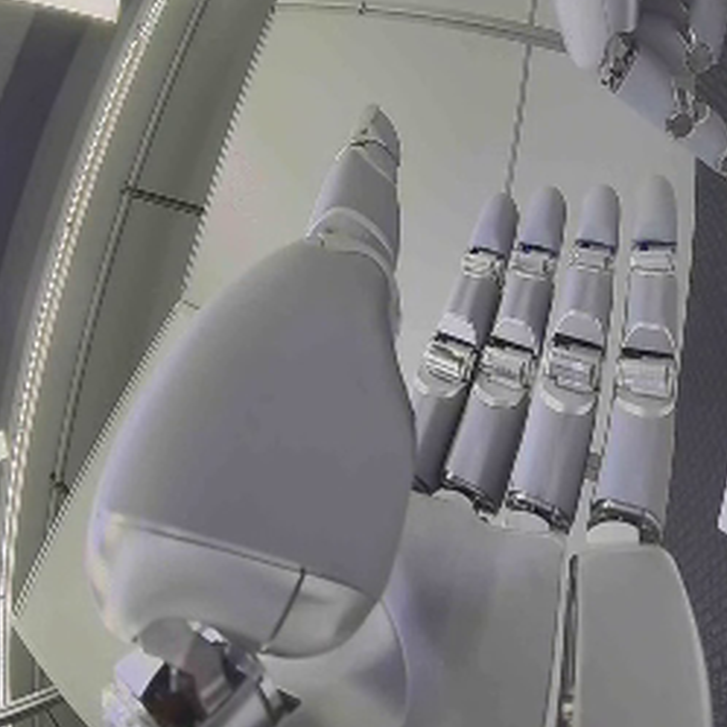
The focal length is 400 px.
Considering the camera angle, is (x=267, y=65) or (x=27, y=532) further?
(x=27, y=532)

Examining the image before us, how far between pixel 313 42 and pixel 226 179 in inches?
15.96

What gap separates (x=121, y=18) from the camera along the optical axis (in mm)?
1163

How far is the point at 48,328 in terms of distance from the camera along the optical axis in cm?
124.5

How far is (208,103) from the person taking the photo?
141.5 centimetres

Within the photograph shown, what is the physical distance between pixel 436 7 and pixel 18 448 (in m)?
1.915

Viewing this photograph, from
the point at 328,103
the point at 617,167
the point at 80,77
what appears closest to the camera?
the point at 617,167

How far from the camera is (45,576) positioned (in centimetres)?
76.4

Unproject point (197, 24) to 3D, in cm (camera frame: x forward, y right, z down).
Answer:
(144.9, -78.4, -122.0)

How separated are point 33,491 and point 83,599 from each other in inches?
40.03

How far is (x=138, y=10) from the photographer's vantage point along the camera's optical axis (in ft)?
3.726

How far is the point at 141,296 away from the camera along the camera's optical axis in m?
1.494

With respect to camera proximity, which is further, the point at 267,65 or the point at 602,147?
the point at 267,65

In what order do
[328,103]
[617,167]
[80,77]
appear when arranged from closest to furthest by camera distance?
[617,167], [328,103], [80,77]

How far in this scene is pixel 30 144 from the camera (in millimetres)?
1255

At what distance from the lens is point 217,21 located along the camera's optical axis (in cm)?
141.4

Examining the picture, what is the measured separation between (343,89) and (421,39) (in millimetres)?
233

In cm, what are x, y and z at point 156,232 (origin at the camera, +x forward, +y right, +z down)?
(147.5, -86.3, -40.7)

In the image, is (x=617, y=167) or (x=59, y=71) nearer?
(x=617, y=167)

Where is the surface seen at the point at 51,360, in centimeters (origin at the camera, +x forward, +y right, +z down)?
(135.7, -128.1, 5.0)

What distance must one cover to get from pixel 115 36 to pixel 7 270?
923 mm

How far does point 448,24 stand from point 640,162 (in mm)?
547

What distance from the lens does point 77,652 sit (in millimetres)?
715
